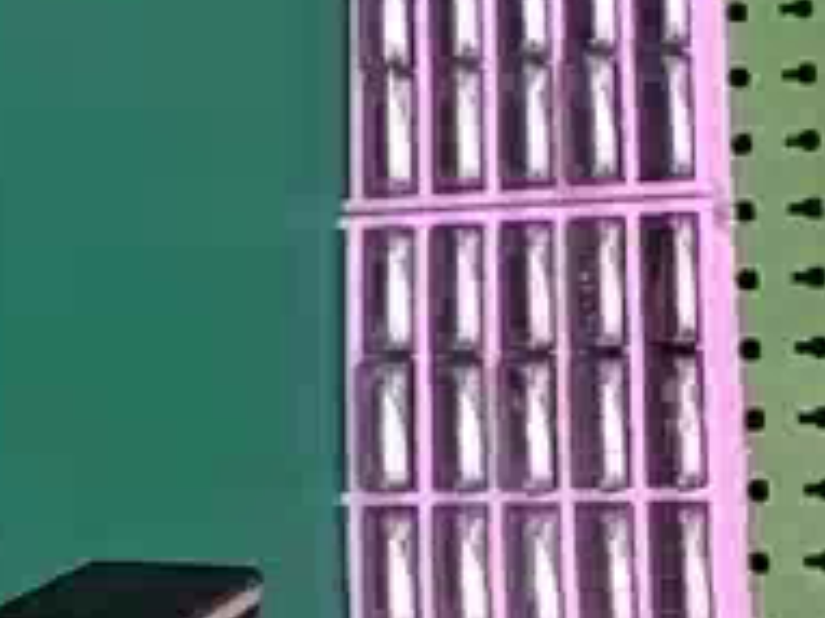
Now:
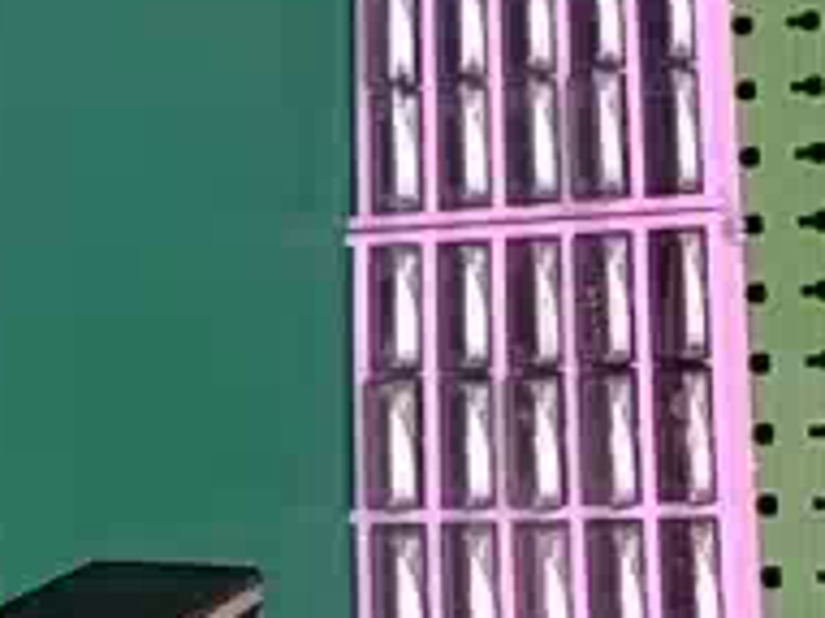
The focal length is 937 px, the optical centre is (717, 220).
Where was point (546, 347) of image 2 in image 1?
[538, 331]
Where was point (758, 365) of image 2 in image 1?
[748, 351]
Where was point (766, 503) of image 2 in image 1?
[757, 488]
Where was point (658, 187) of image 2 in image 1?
[651, 173]
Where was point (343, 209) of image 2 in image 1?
[336, 193]
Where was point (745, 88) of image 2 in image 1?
[737, 75]
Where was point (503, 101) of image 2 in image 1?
[497, 84]
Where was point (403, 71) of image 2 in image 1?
[398, 53]
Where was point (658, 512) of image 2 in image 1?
[648, 495]
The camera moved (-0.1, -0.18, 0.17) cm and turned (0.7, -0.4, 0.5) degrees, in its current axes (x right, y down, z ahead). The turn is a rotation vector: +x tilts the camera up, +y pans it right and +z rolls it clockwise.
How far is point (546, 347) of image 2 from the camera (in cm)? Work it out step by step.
In image 1: (538, 331)
Lens distortion: small
Without the rotation = (538, 331) rotated by (-0.7, 0.4, -0.5) degrees = (546, 344)
Disparity in y = 344 - 347 = -3 px, too small to triangulate
Estimated depth ≈ 52.6 cm
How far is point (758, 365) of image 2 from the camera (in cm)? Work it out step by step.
In image 1: (748, 351)
Lens distortion: small
Without the rotation = (748, 351) rotated by (-0.7, 0.4, -0.5) degrees = (756, 362)
Disparity in y = 362 - 365 = -3 px, too small to triangulate
Estimated depth ≈ 67.6 cm
